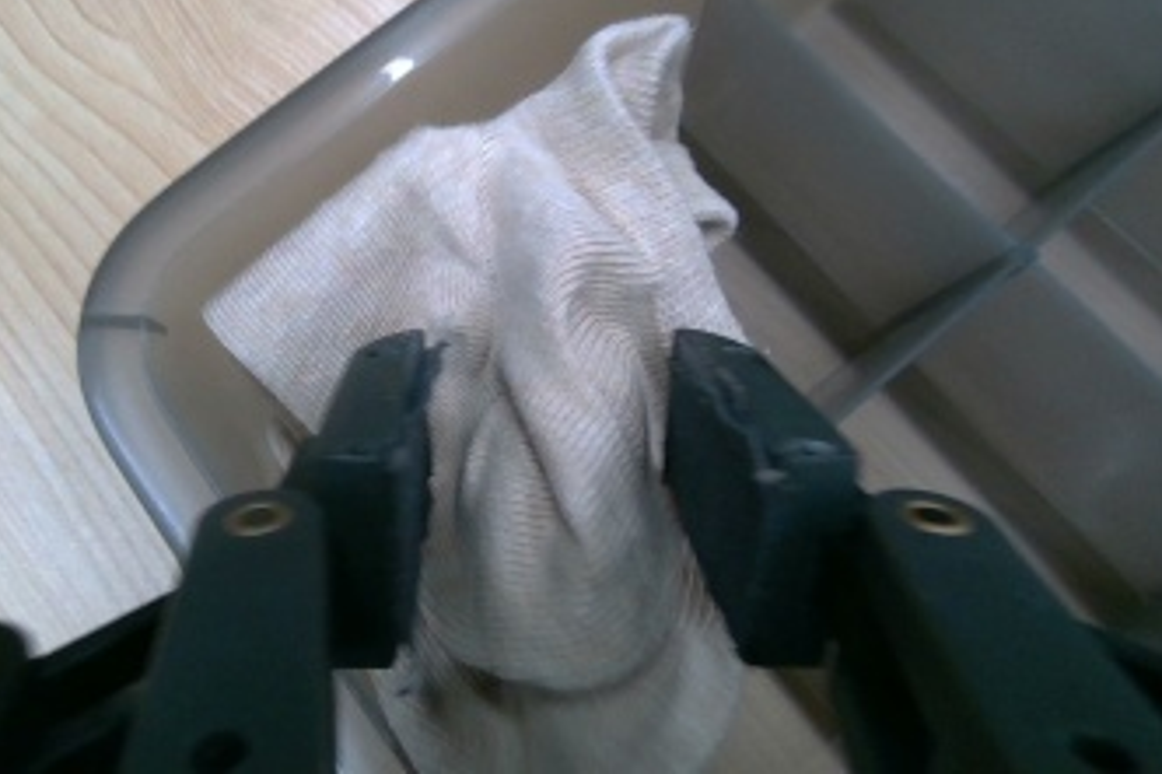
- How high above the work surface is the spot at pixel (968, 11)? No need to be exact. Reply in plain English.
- Measured up from the work surface, the spot at pixel (968, 11) is at 2cm.
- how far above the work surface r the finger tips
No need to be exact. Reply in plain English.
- To bring its tips level with the work surface, the hand must descend 6cm.
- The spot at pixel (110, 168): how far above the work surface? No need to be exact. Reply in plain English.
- Relative to the work surface, the height of the spot at pixel (110, 168) is 0cm.
